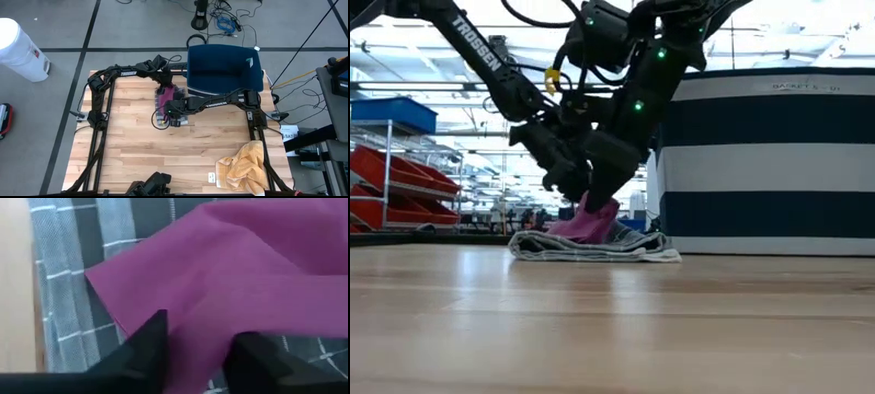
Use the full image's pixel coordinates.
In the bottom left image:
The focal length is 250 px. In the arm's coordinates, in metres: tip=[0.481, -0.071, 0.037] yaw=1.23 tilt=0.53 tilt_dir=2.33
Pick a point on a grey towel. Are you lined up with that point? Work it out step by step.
Grey towel: pixel (70, 240)
Going straight down, the gripper lands at: (195, 321)
Error right in the picture ≈ -0.057 m
Error up in the picture ≈ 0.041 m
Picture right, in the arm's axes = (cos(yaw), sin(yaw)) = (cos(1.23), sin(1.23)) = (0.334, 0.942)
Picture up, in the arm's axes = (-sin(yaw), cos(yaw)) = (-0.942, 0.334)
Move = error right × picture right + error up × picture up = -0.057 × (0.334, 0.942) + 0.041 × (-0.942, 0.334) = (-0.058, -0.040) m
Target = tip + move = (0.481, -0.071) + (-0.058, -0.040) = (0.423, -0.111) m
Length of the move = √((-0.058)² + (-0.040)²) = 0.070 m
Lined up (within 0.02 m)? 0.070 ≥ 0.02, so no
